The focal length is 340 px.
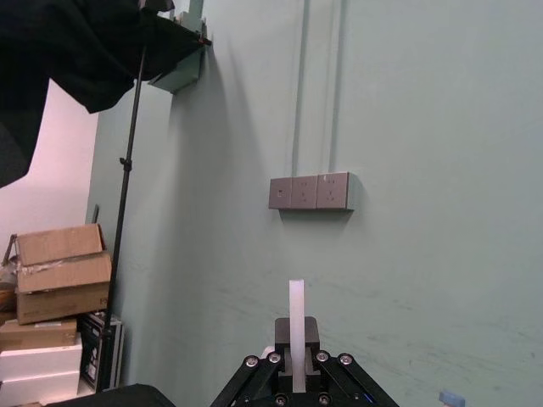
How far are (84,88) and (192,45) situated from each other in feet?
1.342

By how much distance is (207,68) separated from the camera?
1.360m

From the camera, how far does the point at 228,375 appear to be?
3.463ft

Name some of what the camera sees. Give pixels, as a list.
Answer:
- rod (295, 318)

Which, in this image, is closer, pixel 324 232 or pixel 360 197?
pixel 360 197

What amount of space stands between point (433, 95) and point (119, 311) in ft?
5.803

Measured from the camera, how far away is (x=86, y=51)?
102.6 cm

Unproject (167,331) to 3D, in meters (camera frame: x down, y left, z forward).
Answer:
(0.506, 0.443, 1.374)

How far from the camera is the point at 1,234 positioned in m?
2.110

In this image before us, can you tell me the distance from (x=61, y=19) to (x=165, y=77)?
50.4 centimetres

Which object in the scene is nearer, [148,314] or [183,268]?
[183,268]

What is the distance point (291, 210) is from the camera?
3.065ft

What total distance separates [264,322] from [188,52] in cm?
100.3

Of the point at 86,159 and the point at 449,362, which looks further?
the point at 86,159

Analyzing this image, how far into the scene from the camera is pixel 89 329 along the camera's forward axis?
1643 mm

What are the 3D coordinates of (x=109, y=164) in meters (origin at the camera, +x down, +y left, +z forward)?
(-0.283, 1.060, 2.135)

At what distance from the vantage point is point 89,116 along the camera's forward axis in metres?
2.380

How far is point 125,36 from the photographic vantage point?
3.485 feet
